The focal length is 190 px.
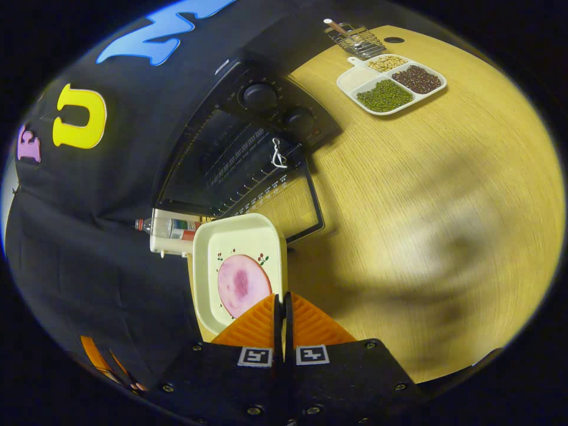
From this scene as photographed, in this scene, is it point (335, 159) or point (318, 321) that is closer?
point (318, 321)

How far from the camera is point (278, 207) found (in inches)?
10.84

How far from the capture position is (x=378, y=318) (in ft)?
0.543

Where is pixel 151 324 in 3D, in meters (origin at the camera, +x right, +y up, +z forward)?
(-0.814, -0.773, 0.747)

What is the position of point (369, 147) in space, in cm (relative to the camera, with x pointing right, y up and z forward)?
(11.1, 9.7, 21.4)

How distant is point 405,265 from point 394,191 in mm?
93

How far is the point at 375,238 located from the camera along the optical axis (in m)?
0.195

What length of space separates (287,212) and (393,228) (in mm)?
139

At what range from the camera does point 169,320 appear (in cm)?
83.4

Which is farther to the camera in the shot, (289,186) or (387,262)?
(289,186)

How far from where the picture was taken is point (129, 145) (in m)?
0.477

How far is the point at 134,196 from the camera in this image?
2.125ft

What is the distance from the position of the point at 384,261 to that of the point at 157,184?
0.366 m

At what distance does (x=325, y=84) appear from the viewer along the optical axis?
11.28 inches

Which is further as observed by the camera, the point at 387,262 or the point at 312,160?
the point at 312,160

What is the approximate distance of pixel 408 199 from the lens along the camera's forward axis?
0.173 meters

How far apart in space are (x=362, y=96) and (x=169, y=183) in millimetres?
353
